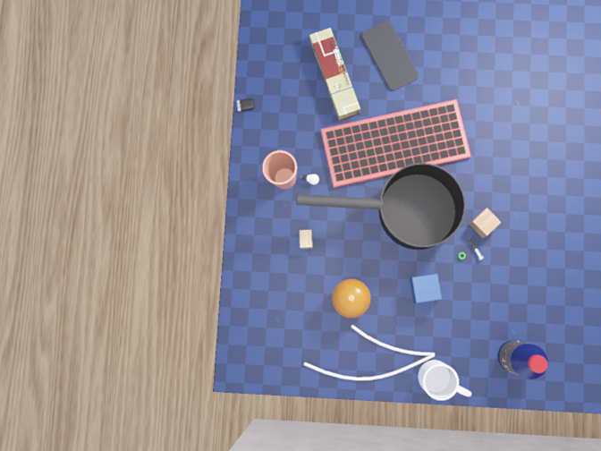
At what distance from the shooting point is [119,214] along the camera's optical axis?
2.198 meters

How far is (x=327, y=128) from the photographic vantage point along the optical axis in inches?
54.24

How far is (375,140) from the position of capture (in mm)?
1364

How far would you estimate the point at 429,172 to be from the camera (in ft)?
4.347

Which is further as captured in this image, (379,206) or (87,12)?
(87,12)

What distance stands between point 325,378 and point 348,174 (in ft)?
1.413

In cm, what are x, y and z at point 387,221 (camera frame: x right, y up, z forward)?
(18.6, 0.9, 135.4)

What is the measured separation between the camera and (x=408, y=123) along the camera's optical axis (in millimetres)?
1364

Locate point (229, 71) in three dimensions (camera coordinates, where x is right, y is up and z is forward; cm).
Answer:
(-24.7, 53.7, 223.4)

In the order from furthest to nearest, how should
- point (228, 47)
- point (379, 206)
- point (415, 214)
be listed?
point (228, 47), point (415, 214), point (379, 206)

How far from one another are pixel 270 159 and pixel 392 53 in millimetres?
371

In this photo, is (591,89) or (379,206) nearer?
(379,206)

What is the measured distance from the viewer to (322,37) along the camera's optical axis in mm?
1378

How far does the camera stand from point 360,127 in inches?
54.04

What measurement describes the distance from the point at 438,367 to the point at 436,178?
1.295 feet

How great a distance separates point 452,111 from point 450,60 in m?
0.122

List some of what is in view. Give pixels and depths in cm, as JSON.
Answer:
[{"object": "phone", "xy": [390, 55], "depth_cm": 139.4}, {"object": "cube", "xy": [485, 223], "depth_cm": 130.2}, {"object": "pot", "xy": [410, 205], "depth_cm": 135.5}, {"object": "plug", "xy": [245, 105], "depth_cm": 139.8}]

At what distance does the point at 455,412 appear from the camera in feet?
6.695
